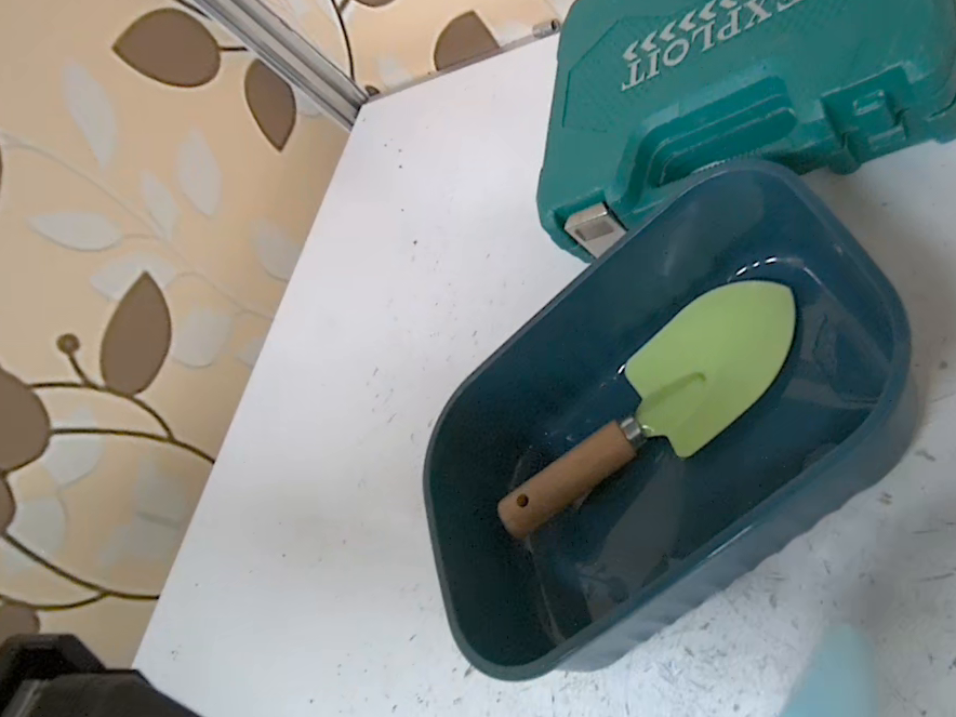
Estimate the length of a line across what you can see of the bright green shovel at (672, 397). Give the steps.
True size ≈ 17.8 cm
Opposite edges: (533, 531), (788, 288)
Size in the image = √((788 − 533)² + (531 − 288)²) = 352 px
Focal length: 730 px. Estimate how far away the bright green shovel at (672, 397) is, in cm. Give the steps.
Distance = focal length × true size ÷ size in the image = 730 × 17.8 ÷ 352 = 36.9 cm
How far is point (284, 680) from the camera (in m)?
0.514
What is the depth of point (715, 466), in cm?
36.6
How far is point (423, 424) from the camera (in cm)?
52.6
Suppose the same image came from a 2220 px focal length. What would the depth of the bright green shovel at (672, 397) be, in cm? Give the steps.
Distance = focal length × true size ÷ size in the image = 2220 × 17.8 ÷ 352 = 112.3 cm
